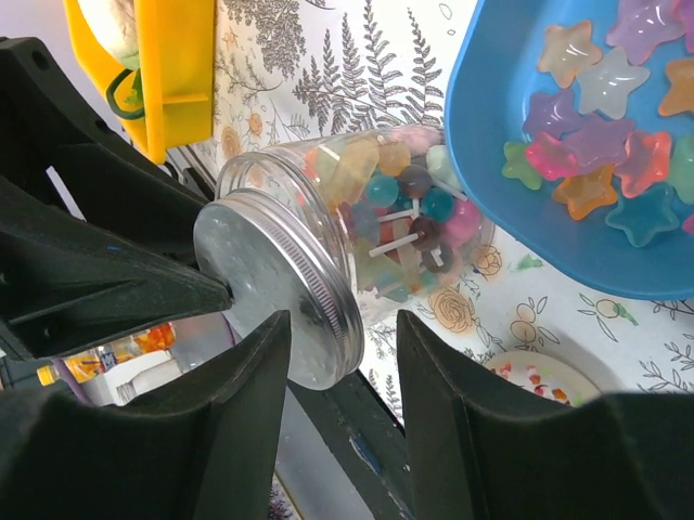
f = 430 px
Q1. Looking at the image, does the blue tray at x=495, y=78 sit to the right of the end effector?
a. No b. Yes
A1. b. Yes

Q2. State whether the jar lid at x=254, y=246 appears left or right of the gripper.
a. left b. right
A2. a. left

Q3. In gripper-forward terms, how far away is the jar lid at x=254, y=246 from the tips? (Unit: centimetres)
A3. 1.7 centimetres

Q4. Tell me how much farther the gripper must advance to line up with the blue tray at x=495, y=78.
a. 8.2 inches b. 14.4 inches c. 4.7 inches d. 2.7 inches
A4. d. 2.7 inches

